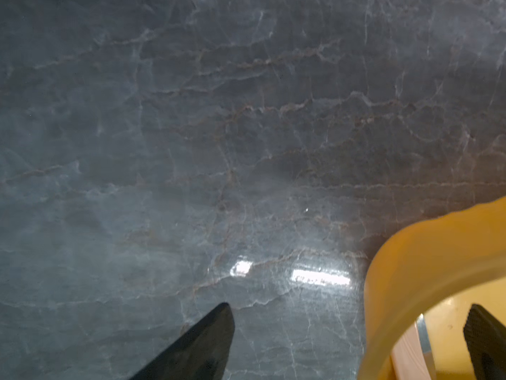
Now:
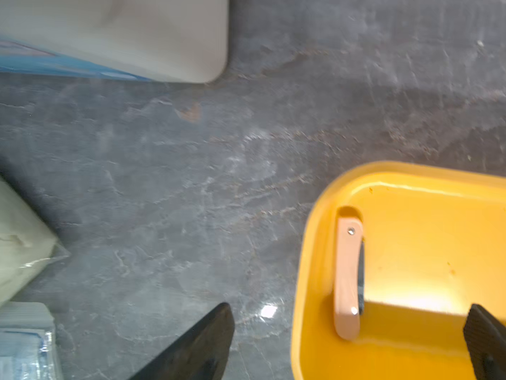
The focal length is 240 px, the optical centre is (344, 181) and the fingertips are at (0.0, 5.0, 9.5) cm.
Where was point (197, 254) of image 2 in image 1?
[129, 173]
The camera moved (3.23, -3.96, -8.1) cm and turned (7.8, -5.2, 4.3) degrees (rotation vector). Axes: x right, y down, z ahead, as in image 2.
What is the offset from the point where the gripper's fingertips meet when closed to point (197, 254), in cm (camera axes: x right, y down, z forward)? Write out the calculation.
Match in image 1: (129, 173)
Lens distortion: small, but non-square pixels can throw off triangulation
Depth by eye ~ 21.1 cm
Right of the camera ~ -13.0 cm
Down from the camera ~ 6.0 cm
From the fingertips = (right, down, depth) - fingertips = (-13.0, 6.0, 21.1) - (0.0, 5.0, 9.5) = (-13.0, 1.0, 11.6) cm
Between the fingers? no
